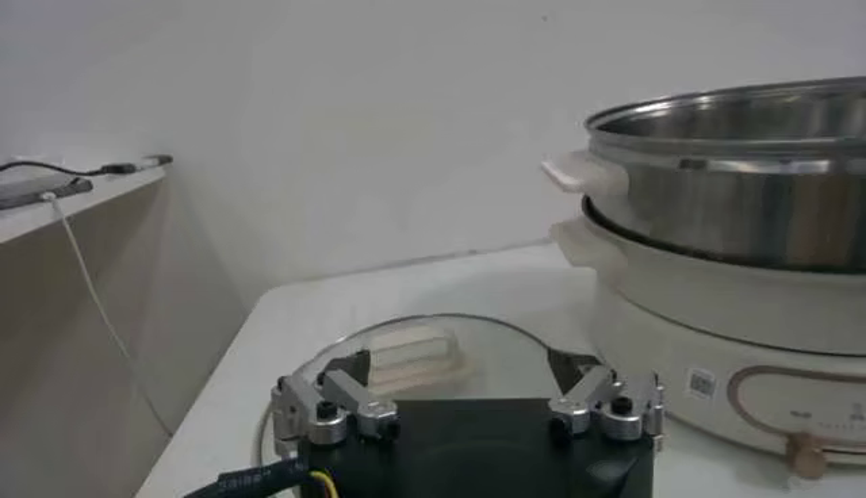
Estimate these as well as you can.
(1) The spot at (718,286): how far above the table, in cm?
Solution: Around 12.8 centimetres.
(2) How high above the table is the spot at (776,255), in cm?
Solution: Around 15.4 centimetres.
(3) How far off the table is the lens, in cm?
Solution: Around 27.5 centimetres.
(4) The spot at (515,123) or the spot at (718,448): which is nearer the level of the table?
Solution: The spot at (718,448).
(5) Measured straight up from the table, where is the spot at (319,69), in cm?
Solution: Around 30.3 centimetres.
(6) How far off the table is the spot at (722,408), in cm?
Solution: Around 4.0 centimetres.
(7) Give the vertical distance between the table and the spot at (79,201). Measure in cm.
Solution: Around 20.6 centimetres.
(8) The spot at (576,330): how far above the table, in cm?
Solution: Around 0.0 centimetres.
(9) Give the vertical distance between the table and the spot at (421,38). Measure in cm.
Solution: Around 32.0 centimetres.
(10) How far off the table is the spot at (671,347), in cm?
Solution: Around 7.2 centimetres.
